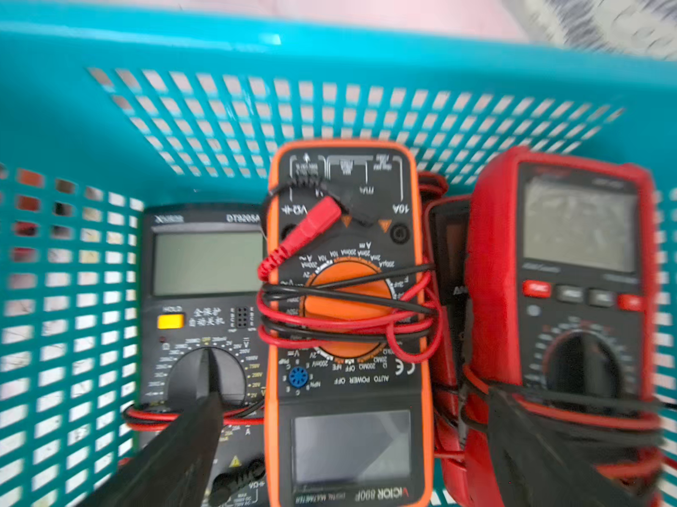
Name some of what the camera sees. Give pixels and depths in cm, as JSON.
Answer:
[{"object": "basket", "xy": [78, 48], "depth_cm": 11.1}]

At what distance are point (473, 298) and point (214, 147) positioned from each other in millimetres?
163

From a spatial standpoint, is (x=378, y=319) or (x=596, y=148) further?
(x=596, y=148)

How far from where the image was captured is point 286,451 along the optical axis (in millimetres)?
135

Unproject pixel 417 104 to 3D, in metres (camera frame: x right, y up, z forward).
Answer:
(0.038, 0.067, 0.134)

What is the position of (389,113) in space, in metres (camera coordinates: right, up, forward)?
(0.026, 0.065, 0.139)

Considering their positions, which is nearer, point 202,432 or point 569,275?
point 202,432

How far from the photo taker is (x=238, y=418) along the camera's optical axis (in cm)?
16.3

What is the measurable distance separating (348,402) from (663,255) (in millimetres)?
188

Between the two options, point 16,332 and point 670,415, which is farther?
point 670,415

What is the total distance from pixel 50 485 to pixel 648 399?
0.274 meters

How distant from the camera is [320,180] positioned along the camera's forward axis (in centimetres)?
13.2

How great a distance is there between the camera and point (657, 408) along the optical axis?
0.388ft

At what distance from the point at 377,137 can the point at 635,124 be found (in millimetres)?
134

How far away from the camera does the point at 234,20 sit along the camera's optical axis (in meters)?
0.110

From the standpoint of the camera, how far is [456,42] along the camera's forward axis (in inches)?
4.61

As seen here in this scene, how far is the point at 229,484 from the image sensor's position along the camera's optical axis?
159 mm

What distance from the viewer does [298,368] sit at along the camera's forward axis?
0.135m
